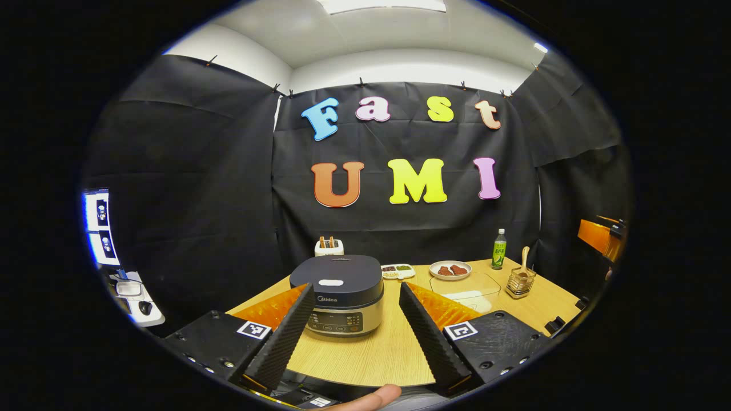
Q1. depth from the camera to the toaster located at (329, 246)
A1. Roughly 0.771 metres.

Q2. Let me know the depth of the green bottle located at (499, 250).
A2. Roughly 0.622 metres.

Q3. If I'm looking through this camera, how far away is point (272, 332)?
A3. Roughly 0.062 metres.

